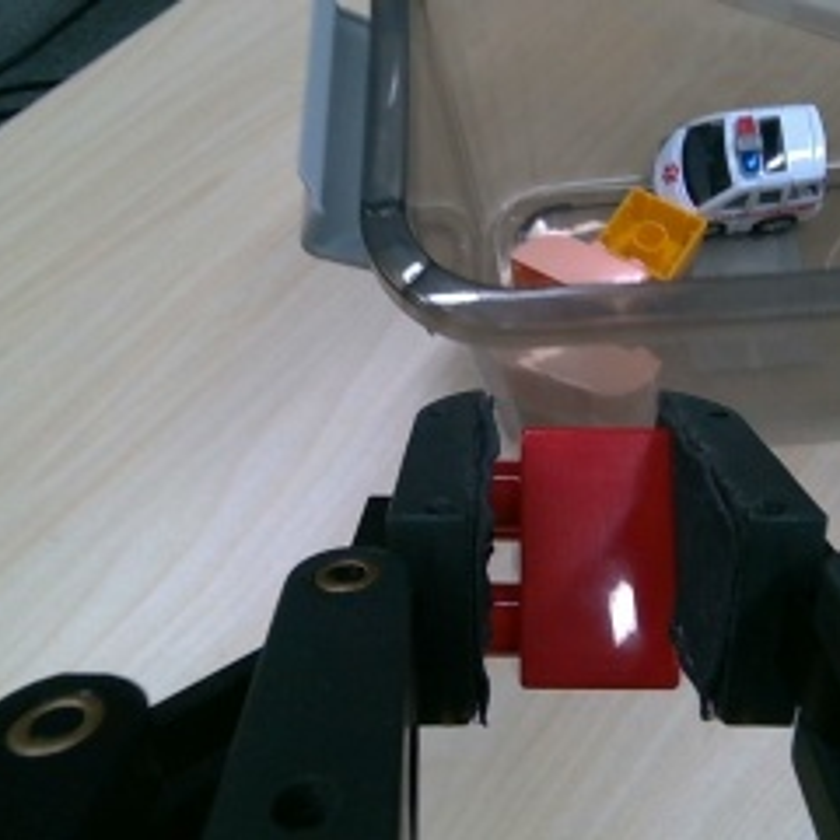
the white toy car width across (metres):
0.06
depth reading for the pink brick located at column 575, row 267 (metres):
0.27
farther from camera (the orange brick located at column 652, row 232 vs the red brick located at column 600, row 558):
orange brick
